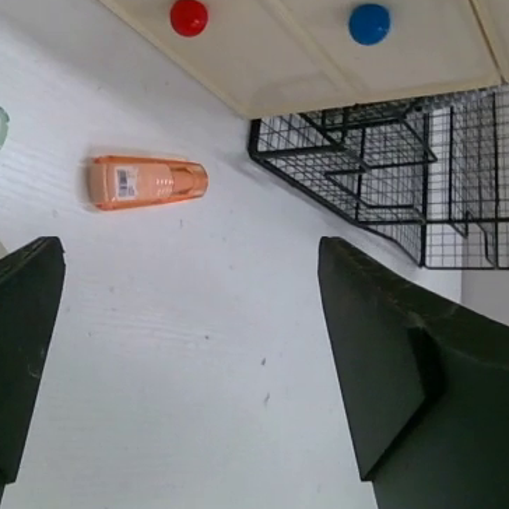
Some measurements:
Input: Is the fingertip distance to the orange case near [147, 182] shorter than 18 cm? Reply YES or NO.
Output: YES
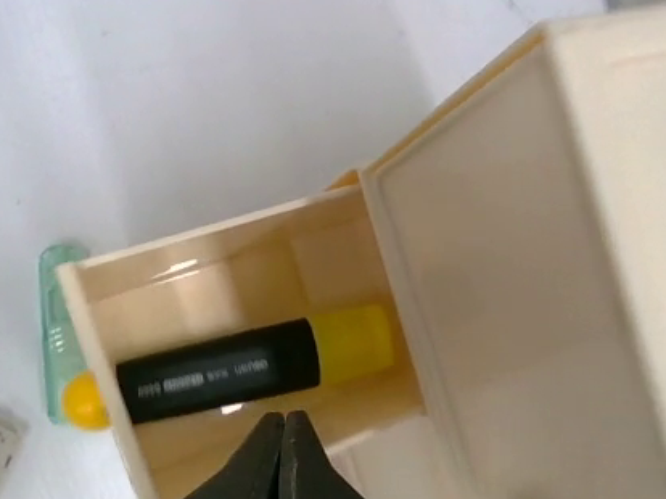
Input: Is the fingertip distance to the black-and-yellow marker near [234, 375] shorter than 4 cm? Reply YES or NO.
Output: NO
